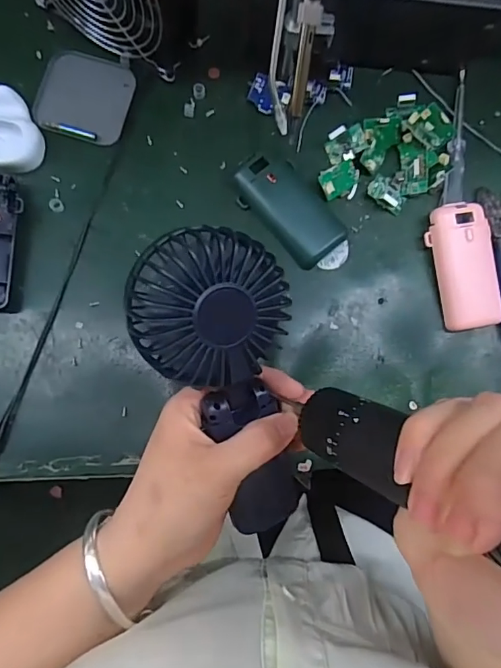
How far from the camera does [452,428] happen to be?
0.166m

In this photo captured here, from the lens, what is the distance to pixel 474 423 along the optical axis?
0.533 ft

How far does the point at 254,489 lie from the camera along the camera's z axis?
0.307 metres

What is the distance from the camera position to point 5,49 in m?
0.363

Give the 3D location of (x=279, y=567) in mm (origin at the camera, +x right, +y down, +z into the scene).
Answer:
(19, 154, 319)

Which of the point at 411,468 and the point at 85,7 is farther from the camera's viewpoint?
the point at 85,7

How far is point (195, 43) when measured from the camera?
1.225 feet

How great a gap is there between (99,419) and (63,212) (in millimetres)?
153

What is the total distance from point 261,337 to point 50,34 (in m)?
0.303

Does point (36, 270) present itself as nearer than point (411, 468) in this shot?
No

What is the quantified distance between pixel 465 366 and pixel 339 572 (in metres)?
0.176

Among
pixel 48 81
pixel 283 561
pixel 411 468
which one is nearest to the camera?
pixel 411 468

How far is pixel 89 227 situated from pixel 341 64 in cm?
23.2

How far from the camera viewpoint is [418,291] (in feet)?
1.215

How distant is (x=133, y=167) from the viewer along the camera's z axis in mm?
363

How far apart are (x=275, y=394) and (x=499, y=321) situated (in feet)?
0.652

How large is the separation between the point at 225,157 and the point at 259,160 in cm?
2.8

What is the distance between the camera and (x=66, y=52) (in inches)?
14.45

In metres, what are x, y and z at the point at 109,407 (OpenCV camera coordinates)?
(-0.099, 0.052, 0.337)

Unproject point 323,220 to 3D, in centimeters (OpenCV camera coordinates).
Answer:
(5.5, -8.5, 36.1)

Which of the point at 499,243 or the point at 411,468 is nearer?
the point at 411,468

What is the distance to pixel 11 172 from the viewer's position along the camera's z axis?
34.7cm

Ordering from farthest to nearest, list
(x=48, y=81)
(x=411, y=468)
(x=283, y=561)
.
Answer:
(x=48, y=81) > (x=283, y=561) > (x=411, y=468)
